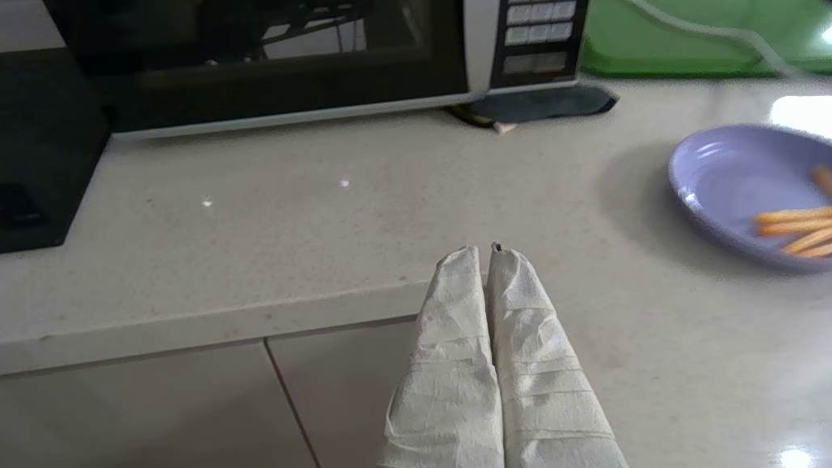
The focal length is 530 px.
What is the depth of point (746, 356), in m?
0.373
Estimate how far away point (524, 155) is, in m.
0.541
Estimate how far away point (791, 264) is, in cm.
41.1
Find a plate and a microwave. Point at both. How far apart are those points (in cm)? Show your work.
Plate: pixel (741, 167), depth ≈ 52.3 cm
Microwave: pixel (198, 65), depth ≈ 48.9 cm
Offset in the image plane ≈ 53.7 cm
Depth offset = 52.3 - 48.9 = 3.4 cm
Straight-line distance = √(offset in the image plane² + depth offset²) = √(53.7² + 3.4²) = 53.8 cm
